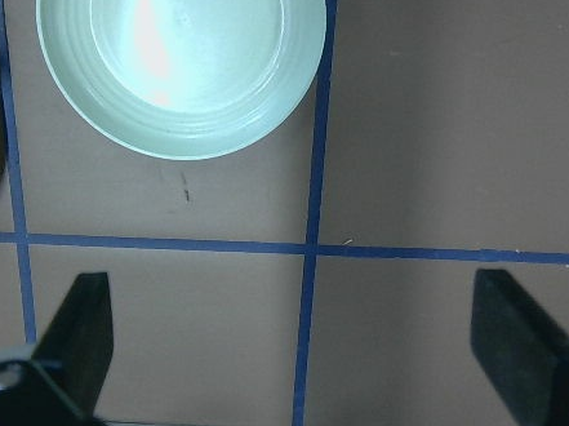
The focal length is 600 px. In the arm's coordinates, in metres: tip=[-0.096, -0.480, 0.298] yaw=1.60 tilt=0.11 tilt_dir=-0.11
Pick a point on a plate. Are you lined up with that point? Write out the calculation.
Plate: pixel (181, 5)
Going straight down, the gripper lands at: (277, 69)
Gap right in the image ≈ -0.067 m
Gap up in the image ≈ 0.045 m
Image right, in the arm's axes = (cos(yaw), sin(yaw)) = (cos(1.60), sin(1.60)) = (-0.029, 1.000)
Image up, in the arm's axes = (-sin(yaw), cos(yaw)) = (-1.000, -0.029)
Move = gap right × image right + gap up × image up = -0.067 × (-0.029, 1.000) + 0.045 × (-1.000, -0.029) = (-0.043, -0.068) m
Goal = tip + move = (-0.096, -0.480) + (-0.043, -0.068) = (-0.139, -0.548) m
Length of the move = √((-0.043)² + (-0.068)²) = 0.080 m
Lined up (within 0.02 m)? 0.080 ≥ 0.02, so no
